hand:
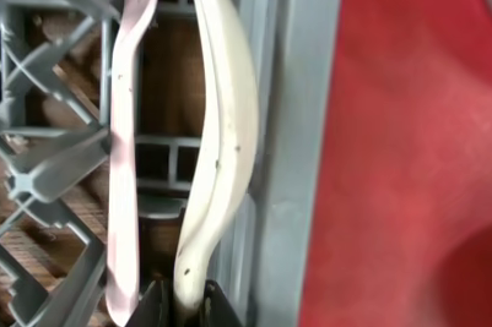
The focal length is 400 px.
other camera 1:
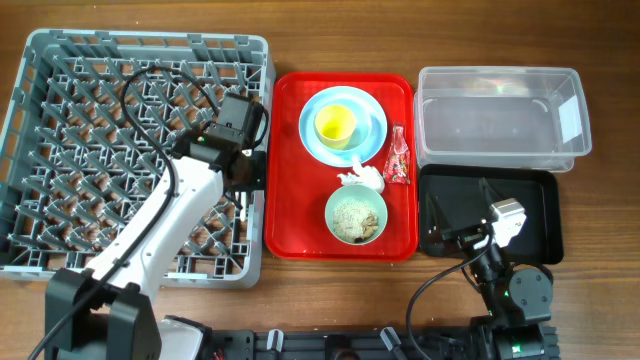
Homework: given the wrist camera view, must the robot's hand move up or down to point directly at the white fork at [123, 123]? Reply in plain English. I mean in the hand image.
Up in the wrist-cam view.

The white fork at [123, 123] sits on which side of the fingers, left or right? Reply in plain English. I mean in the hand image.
The white fork at [123, 123]? left.

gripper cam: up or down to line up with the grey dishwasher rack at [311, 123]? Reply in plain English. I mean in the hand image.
Move up in the image.

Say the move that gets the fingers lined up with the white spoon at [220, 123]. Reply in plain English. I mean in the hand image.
0.8 centimeters right and 4.2 centimeters up.

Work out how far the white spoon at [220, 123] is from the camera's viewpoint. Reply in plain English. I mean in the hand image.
8.4 centimeters or so.

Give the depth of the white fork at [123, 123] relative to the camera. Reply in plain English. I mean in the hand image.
Roughly 14.1 centimeters from the viewpoint.

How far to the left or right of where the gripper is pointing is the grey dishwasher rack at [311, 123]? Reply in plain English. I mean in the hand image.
Something like 2.5 centimeters right.

